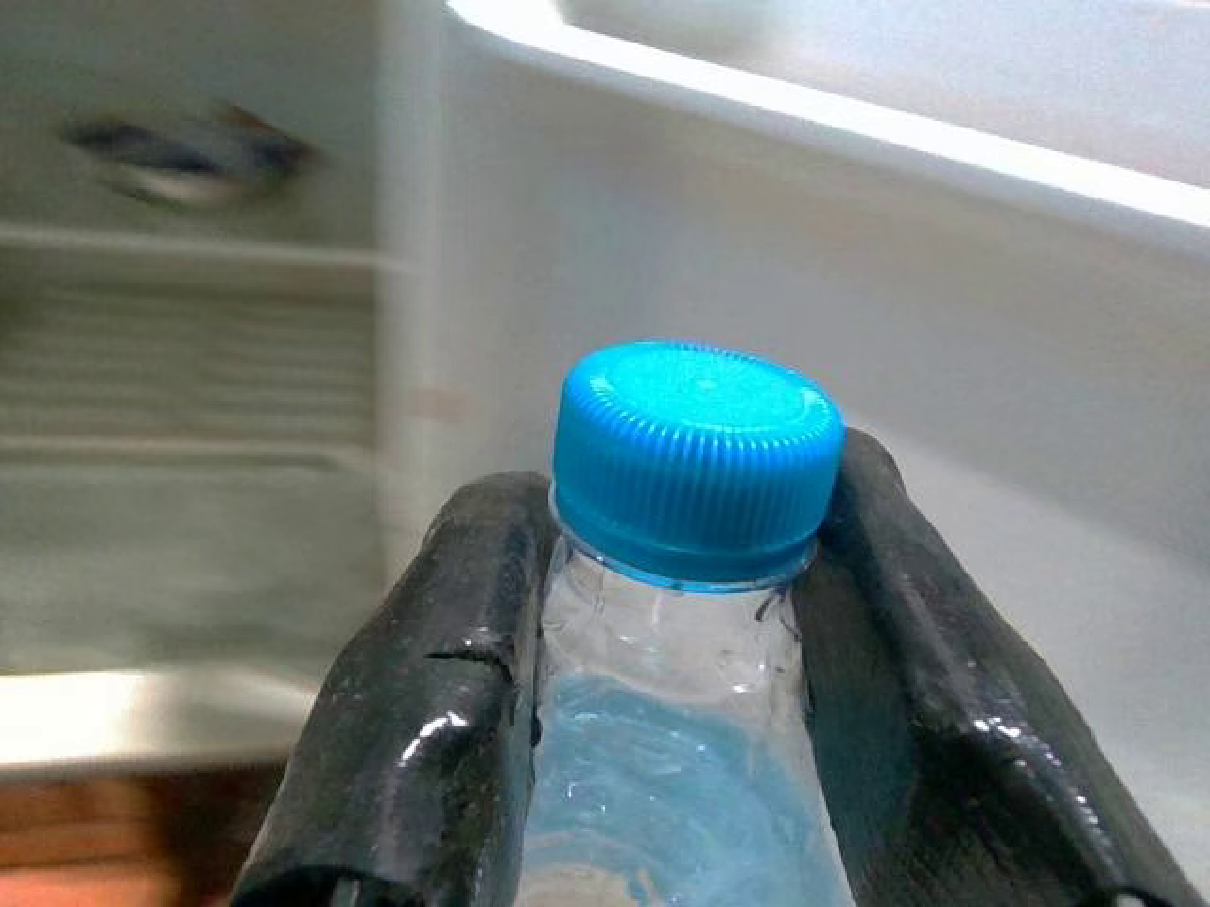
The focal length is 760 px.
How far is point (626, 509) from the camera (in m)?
0.070
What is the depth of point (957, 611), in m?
0.064
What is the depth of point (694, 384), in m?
0.077
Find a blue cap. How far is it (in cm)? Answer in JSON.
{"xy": [698, 456], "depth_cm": 6.7}
